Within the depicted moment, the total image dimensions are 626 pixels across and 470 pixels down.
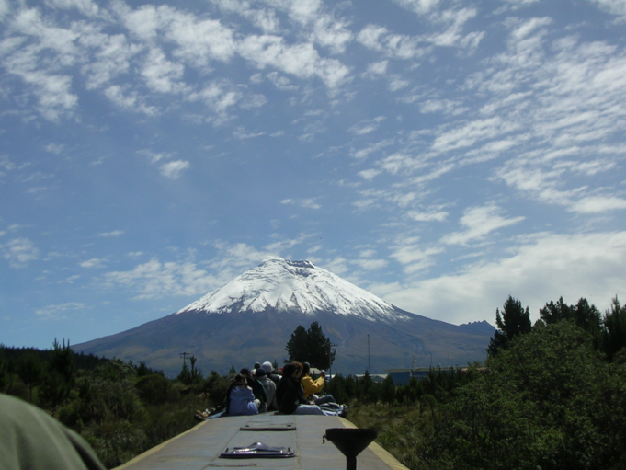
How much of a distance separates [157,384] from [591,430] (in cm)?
1759

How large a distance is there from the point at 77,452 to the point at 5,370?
70.8 ft

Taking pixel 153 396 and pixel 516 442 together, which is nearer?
pixel 516 442

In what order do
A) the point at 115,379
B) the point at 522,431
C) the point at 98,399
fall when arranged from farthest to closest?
the point at 115,379
the point at 98,399
the point at 522,431

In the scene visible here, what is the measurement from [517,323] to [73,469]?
5284cm

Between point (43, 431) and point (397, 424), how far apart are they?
15077 millimetres

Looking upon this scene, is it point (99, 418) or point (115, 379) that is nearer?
point (99, 418)

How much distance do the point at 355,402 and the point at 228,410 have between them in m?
12.5

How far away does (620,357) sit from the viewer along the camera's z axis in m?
17.4

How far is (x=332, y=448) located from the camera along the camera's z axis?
20.3 feet

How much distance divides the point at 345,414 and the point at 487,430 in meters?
3.45

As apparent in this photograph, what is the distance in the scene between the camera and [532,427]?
8811mm

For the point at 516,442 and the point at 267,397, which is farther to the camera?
the point at 267,397

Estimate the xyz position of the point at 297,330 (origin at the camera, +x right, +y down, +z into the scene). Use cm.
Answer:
(-174, 1065, 5876)

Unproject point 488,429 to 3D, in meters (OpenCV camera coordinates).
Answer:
(3.00, 3.33, 9.01)

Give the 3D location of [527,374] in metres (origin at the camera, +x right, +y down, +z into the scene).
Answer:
(4.70, 3.07, 11.60)

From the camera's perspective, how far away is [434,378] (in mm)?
21812

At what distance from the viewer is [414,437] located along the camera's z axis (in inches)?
437

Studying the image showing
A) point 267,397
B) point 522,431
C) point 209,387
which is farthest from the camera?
point 209,387

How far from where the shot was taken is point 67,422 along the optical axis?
43.9 feet

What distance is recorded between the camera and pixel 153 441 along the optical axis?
9.71 meters

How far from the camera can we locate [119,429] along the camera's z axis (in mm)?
10488

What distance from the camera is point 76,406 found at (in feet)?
46.2
